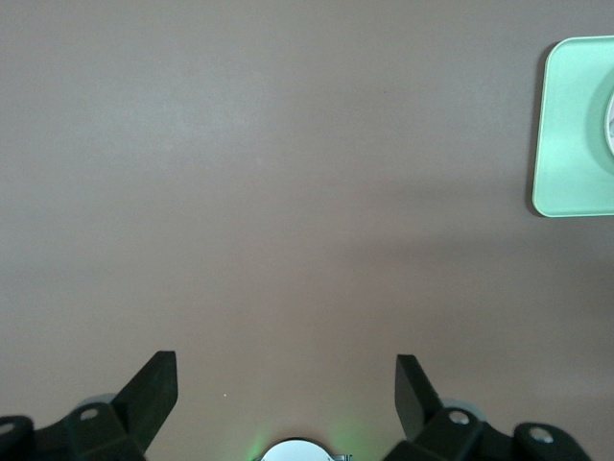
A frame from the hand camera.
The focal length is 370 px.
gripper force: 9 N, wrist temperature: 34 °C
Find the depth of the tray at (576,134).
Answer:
About 577 mm from the camera.
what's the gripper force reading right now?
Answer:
the gripper force is 9 N.
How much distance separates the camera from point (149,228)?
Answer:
The depth is 619 mm.
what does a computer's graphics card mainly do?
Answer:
it renders the images and video that get shown on the screen.
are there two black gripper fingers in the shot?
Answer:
yes, two of them
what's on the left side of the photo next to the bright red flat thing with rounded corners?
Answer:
it's mint green, and on the right
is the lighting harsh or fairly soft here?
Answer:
fairly soft and dim
